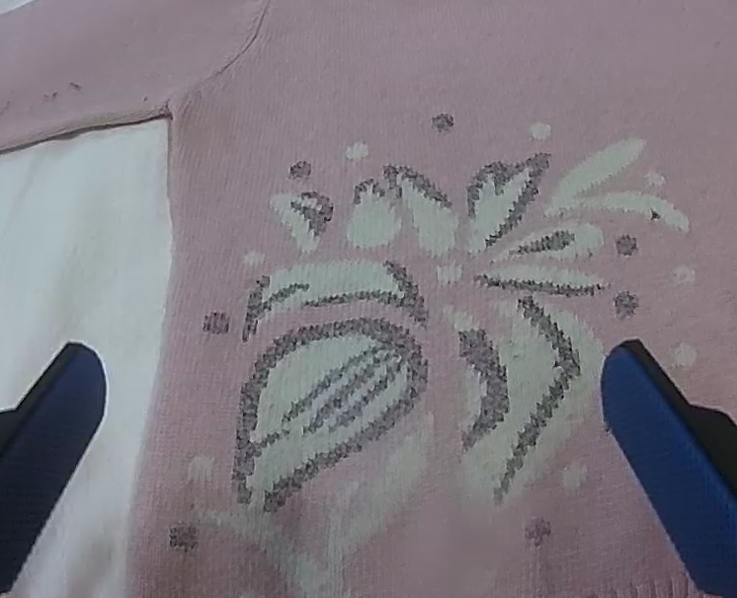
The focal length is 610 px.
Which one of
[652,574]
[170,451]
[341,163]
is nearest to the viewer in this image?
[652,574]

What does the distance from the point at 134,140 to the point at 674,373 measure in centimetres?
31.9

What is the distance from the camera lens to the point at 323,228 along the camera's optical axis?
0.303m

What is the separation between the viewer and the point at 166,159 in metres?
0.327

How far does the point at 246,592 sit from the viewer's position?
0.790 feet

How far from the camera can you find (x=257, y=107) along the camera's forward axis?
1.116ft

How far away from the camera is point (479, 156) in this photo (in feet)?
1.044

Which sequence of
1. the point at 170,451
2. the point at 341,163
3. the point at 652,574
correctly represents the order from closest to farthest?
the point at 652,574, the point at 170,451, the point at 341,163

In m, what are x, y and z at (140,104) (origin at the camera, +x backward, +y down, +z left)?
(-0.343, -0.117, 0.142)

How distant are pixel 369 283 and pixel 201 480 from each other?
12.1cm

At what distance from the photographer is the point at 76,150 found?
0.333 m

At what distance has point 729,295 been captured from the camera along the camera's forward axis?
0.884 feet

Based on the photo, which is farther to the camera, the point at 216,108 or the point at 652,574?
the point at 216,108

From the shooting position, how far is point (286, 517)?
253mm

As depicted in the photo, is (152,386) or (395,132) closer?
(152,386)

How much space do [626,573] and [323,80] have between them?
312mm

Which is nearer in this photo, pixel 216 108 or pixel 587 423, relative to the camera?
pixel 587 423

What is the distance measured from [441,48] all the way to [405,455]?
0.243 meters

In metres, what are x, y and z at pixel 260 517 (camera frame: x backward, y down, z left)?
(-0.253, 0.098, 0.046)

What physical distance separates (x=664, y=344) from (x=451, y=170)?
14.3 centimetres

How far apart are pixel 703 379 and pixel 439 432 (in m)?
0.128

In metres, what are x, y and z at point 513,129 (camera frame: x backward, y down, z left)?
(-0.324, -0.093, -0.082)

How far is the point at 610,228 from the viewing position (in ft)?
0.957
